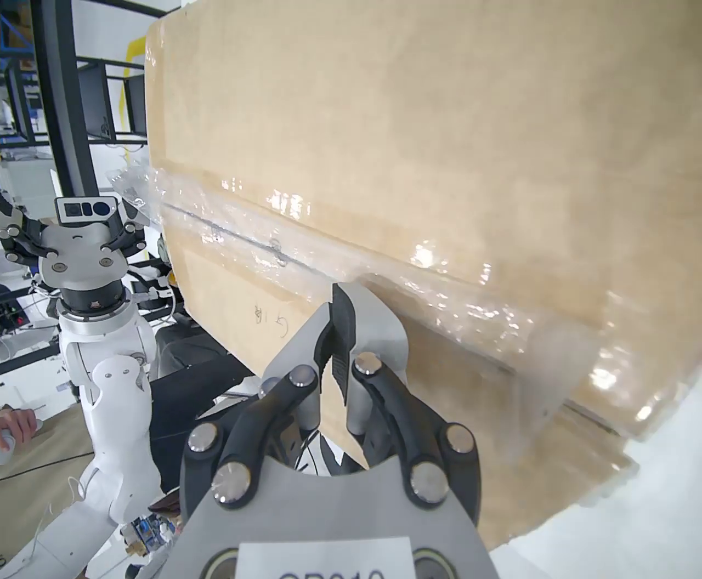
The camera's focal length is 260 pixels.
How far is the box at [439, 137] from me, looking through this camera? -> About 7.9 cm
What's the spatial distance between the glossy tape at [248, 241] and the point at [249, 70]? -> About 8.9 cm
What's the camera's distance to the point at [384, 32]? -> About 7.7 cm
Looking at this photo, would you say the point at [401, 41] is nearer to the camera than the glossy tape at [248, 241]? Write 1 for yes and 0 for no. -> 1
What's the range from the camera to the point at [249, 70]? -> About 11.9 cm
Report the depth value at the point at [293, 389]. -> About 7.9 cm
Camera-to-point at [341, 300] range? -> About 10.4 cm
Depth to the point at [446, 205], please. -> About 8.6 cm
